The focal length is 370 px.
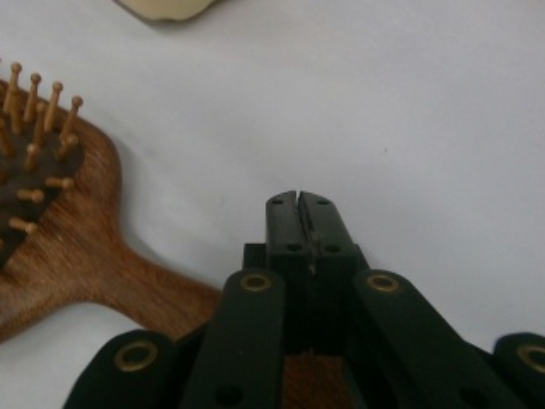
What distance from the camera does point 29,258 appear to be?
3.98 inches

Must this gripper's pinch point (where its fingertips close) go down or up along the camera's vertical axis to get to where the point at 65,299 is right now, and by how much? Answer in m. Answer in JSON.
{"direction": "down", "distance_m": 0.019}

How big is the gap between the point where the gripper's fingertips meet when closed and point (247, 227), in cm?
2.5

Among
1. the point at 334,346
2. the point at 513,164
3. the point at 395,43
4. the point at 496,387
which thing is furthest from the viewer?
the point at 395,43

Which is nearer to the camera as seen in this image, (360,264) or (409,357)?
(409,357)

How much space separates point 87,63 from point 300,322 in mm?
139

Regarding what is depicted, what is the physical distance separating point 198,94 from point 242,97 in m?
0.018

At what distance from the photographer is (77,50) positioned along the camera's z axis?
154 millimetres

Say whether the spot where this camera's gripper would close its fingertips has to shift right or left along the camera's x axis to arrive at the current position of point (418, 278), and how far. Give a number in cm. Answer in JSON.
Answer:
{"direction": "right", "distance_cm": 4.7}

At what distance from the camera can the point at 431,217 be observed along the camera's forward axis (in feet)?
0.475

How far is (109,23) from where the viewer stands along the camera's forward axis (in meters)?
0.162

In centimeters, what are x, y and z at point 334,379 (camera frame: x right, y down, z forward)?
(1.4, 4.1, 8.6)

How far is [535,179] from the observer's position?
0.158 metres

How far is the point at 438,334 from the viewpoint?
0.194 feet

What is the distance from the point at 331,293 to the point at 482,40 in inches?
6.99

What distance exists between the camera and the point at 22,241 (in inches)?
3.99

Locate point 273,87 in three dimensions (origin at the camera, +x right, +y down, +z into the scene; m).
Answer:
(0.000, -0.050, 0.160)

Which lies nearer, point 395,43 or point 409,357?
point 409,357

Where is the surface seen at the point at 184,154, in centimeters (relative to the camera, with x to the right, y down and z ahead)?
(-3.4, -1.9, 14.2)

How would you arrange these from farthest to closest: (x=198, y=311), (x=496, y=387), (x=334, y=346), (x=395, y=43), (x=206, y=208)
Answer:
(x=395, y=43)
(x=206, y=208)
(x=198, y=311)
(x=334, y=346)
(x=496, y=387)

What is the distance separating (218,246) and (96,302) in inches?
1.67

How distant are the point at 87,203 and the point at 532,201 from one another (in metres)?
0.168

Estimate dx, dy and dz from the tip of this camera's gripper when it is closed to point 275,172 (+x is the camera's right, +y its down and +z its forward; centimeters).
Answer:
(-0.4, -2.1, 3.1)

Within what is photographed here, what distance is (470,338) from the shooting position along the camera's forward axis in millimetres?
127

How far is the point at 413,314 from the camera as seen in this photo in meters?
0.064

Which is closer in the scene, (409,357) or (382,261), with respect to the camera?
(409,357)

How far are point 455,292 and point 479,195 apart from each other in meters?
0.043
